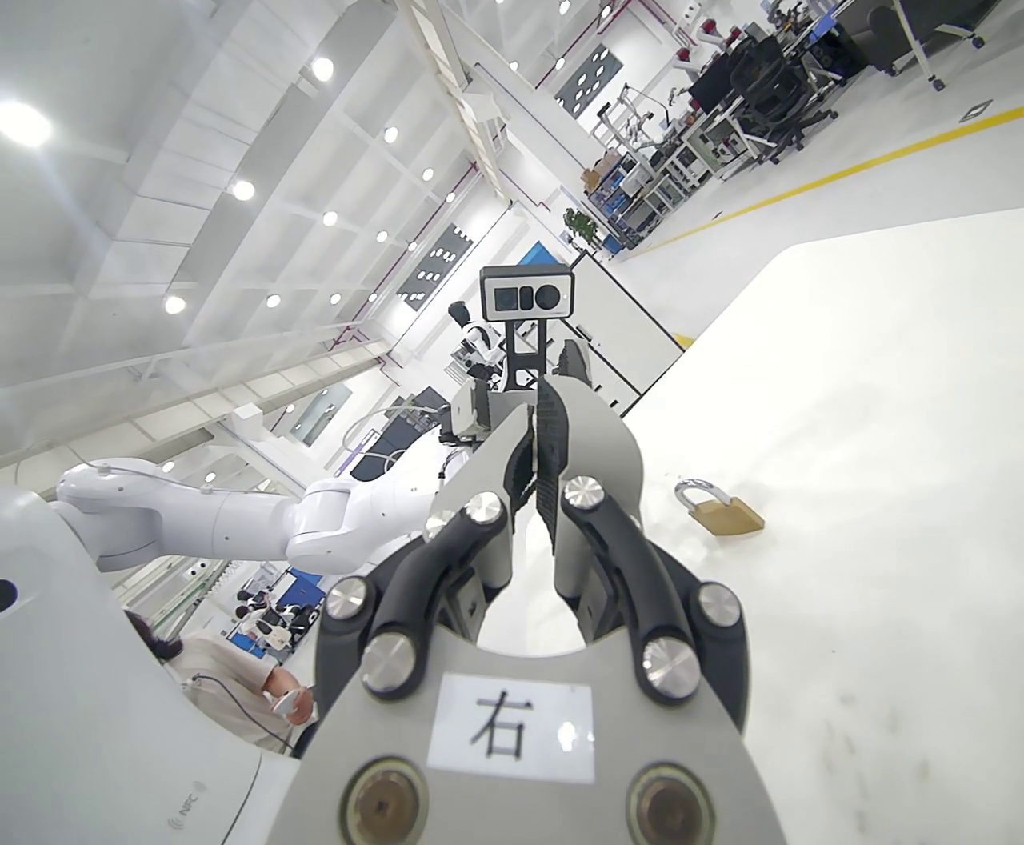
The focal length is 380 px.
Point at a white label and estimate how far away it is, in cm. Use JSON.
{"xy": [492, 726], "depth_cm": 5.8}
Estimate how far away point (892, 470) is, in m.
0.229
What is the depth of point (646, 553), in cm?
8.0
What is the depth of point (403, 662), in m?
0.063
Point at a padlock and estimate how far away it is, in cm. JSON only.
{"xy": [726, 514], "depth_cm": 28.8}
